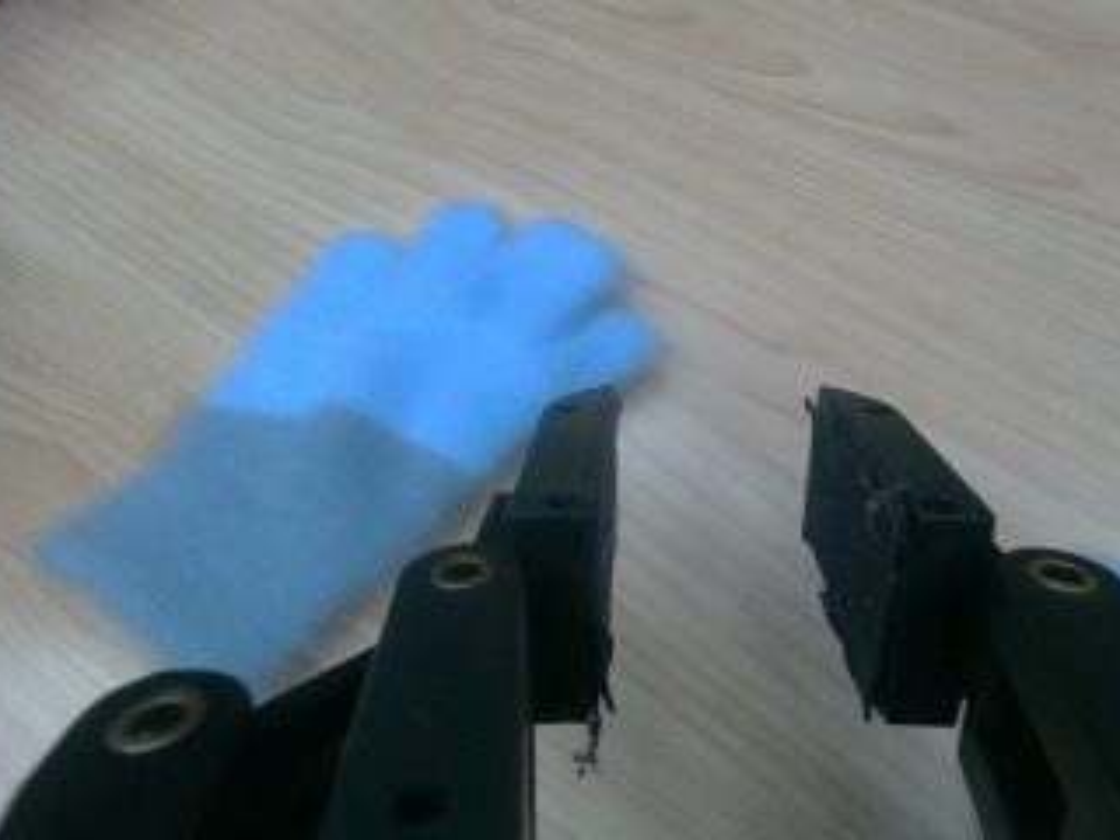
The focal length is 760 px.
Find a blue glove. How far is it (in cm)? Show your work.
Pixel: (369, 411)
Opposite edges: (119, 618), (579, 231)
Size in the image = √((579 - 119)² + (618 - 231)²) = 601 px
Physical size ≈ 12.9 cm
Distance = focal length × physical size / size in the image = 760 × 12.9 / 601 = 16.3 cm
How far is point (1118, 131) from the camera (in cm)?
21.7
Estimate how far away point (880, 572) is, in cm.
7.9
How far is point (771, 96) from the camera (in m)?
0.225
